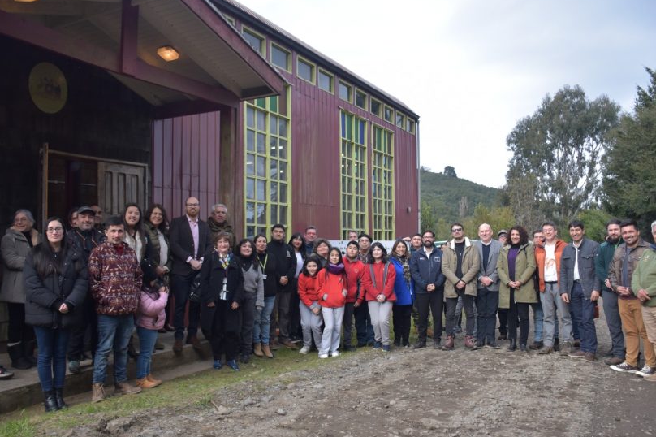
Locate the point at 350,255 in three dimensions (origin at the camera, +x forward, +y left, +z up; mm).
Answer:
(7645, -321, -530)

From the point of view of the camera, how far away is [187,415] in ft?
14.8

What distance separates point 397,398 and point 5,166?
16.7 ft

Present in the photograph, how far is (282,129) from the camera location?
11155 millimetres

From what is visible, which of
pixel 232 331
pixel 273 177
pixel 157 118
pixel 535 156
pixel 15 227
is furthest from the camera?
pixel 535 156

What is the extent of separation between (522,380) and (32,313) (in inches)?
189

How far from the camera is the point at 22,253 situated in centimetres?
530

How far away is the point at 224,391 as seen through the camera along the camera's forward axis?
517 centimetres

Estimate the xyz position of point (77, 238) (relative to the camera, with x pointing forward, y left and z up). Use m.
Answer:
(5.23, 2.46, -0.19)

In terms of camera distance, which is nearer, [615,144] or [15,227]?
[15,227]

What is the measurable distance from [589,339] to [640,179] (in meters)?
15.7

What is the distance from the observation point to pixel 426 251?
7.76 meters

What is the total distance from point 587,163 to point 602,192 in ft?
51.5

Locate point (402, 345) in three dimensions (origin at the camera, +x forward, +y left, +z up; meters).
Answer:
(7.88, -1.10, -1.88)

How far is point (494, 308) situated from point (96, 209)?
531cm

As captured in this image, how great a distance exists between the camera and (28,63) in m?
6.48

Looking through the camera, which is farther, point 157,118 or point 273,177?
point 273,177

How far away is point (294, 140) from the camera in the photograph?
11.5 metres

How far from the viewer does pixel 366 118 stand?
48.2 ft

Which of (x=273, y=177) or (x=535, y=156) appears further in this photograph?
(x=535, y=156)

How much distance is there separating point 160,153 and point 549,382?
6175 millimetres

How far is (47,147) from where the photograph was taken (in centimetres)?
648

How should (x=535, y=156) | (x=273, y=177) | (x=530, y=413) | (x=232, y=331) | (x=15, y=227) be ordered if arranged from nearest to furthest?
(x=530, y=413) → (x=15, y=227) → (x=232, y=331) → (x=273, y=177) → (x=535, y=156)
